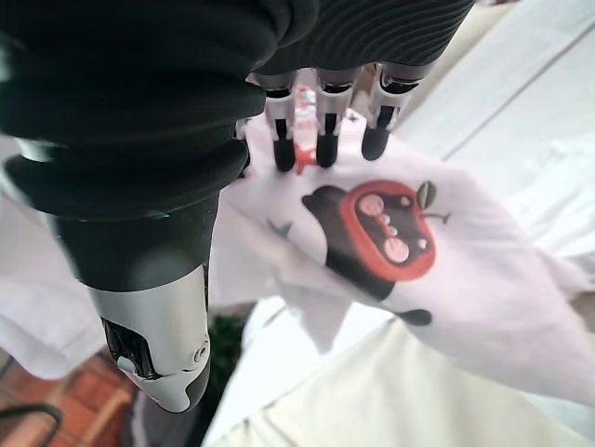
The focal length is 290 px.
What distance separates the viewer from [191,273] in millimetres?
68

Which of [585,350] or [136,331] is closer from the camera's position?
[136,331]

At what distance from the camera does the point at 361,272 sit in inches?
5.64

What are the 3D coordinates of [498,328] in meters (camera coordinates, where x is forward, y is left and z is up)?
(0.139, -0.102, -0.044)

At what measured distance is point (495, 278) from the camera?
5.83 inches

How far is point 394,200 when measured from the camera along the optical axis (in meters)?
0.162

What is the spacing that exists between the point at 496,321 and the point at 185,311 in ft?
0.476

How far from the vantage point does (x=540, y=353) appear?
0.135 meters

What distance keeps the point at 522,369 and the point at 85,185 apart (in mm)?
185

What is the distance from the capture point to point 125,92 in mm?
42

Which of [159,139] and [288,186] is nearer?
[159,139]

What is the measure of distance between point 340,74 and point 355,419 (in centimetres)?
46.7

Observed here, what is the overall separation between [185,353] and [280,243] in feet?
0.283

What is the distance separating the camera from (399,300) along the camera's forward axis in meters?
0.141

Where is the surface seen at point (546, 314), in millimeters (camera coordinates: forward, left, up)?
(137, -124, -37)

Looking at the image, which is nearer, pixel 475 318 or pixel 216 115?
pixel 216 115

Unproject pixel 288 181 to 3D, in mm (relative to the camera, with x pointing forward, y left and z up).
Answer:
(168, -3, 32)

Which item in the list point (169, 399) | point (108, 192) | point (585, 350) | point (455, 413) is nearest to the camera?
point (108, 192)

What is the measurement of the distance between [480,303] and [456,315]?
0.015m

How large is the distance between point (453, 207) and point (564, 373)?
9.1cm

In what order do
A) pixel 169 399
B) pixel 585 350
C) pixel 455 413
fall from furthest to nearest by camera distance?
pixel 455 413 → pixel 585 350 → pixel 169 399

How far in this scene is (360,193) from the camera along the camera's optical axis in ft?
0.538

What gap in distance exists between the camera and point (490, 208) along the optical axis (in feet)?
0.523
